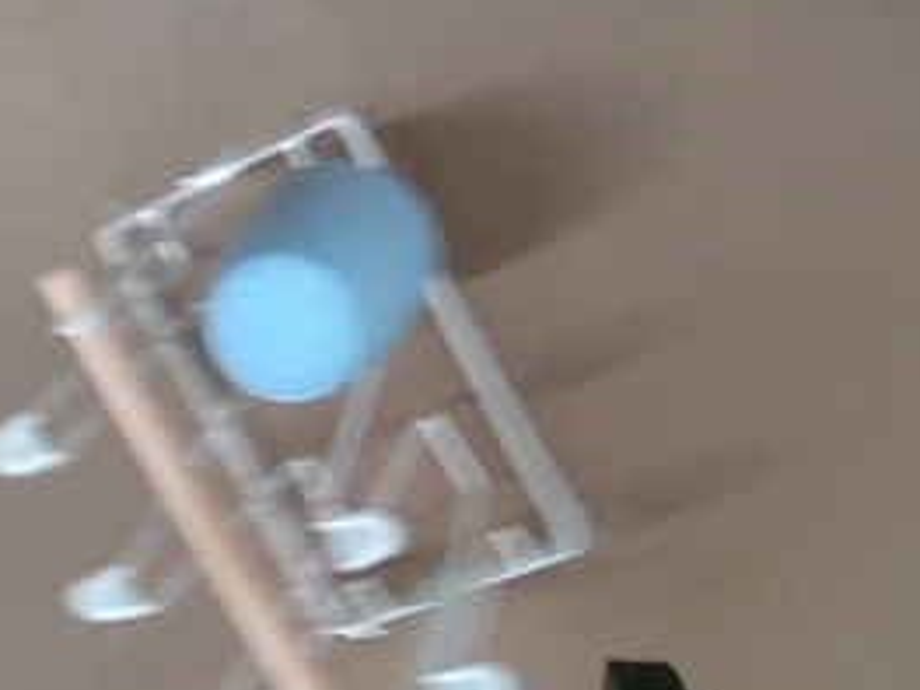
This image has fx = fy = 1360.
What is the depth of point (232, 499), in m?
0.670
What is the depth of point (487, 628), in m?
0.656
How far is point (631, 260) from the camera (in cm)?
58.0
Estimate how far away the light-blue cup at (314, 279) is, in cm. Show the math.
Physical size: about 6.5 cm
Opposite edges: (245, 224), (393, 342)
Size in pixels = sqrt((393 - 245)^2 + (342 - 224)^2) = 189 px
Depth = focal length * physical size / size in pixels = 1360 * 6.5 / 189 = 46.8 cm
